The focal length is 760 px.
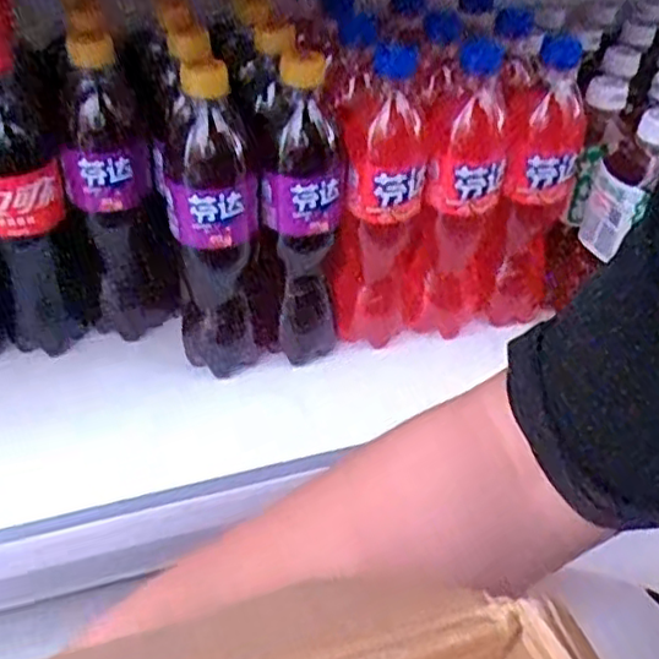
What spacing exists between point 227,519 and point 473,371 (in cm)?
27.9

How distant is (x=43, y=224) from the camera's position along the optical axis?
524 mm

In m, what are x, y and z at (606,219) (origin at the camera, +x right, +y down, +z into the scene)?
(0.210, -0.083, 0.572)

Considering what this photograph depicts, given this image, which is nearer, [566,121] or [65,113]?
[65,113]

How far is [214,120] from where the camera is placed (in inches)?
18.51

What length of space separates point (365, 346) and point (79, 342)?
0.230 metres

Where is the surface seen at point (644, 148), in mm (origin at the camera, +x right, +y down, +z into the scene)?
(228, -131, 545)

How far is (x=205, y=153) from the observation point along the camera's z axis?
500 mm

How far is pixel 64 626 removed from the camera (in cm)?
53.5

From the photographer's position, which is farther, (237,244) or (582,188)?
(582,188)

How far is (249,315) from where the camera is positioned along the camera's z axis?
1.869ft

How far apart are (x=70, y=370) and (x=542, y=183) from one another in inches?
15.76

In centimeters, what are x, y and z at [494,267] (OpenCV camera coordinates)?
(13.7, -5.1, 62.7)

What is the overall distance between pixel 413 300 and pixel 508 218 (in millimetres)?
100

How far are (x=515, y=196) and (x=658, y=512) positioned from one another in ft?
0.957

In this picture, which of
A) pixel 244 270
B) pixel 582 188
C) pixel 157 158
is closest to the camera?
pixel 157 158

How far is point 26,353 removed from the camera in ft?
1.946

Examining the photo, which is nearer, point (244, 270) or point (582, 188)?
point (244, 270)

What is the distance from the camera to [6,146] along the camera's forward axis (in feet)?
1.698

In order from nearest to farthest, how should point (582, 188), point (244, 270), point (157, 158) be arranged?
point (157, 158) < point (244, 270) < point (582, 188)

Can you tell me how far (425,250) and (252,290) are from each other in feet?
0.450

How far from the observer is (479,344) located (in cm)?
67.5

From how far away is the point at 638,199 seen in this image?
21.41 inches
